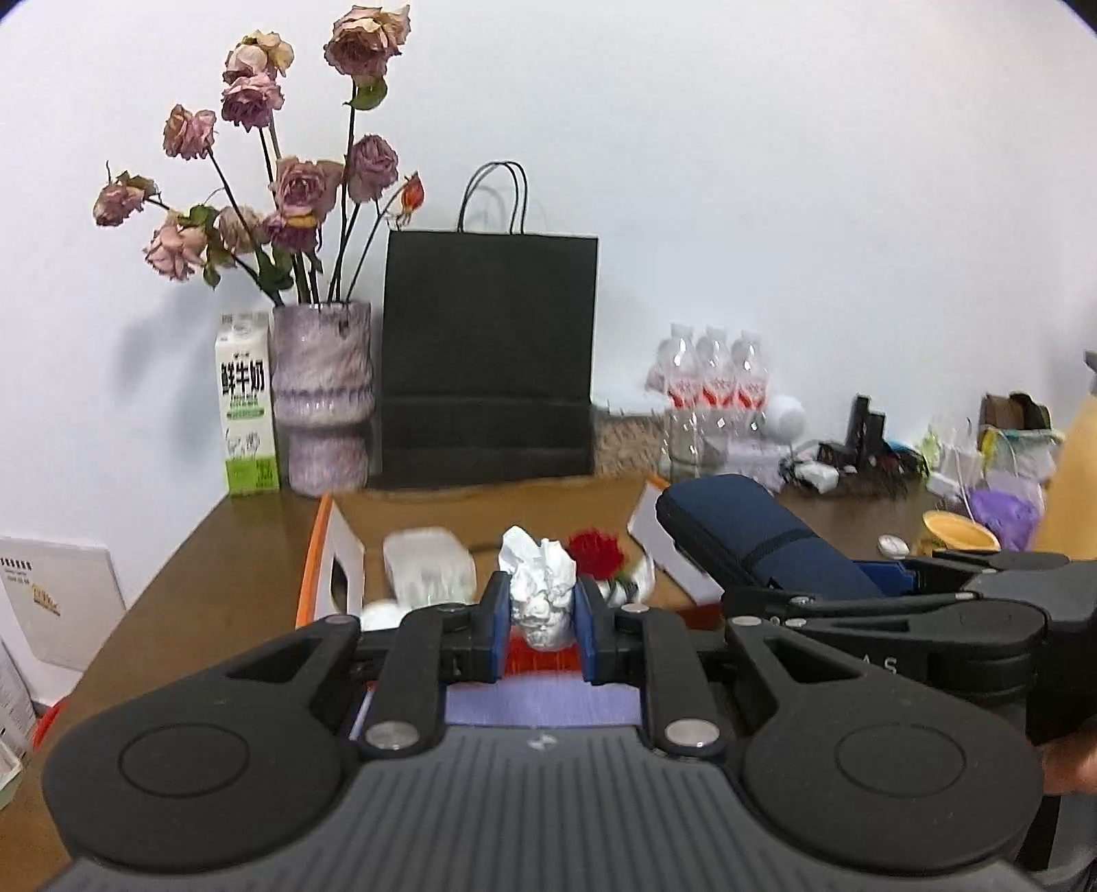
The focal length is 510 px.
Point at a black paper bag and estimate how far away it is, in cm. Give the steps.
Pixel: (487, 357)
Edges: (380, 355), (592, 359)
Size in the image = √((592 - 380)² + (359 - 355)²) = 212 px
True size ≈ 25.5 cm
Distance from the camera = focal length × true size / size in the image = 510 × 25.5 / 212 = 61.3 cm
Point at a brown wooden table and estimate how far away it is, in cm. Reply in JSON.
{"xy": [199, 584], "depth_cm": 39.5}
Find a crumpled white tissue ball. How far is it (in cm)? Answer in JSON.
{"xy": [541, 591], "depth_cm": 13.9}
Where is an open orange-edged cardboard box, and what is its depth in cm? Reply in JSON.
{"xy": [328, 562], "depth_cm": 35.5}
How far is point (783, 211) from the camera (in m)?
0.709
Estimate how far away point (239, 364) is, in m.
0.556
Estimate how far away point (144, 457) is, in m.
0.651
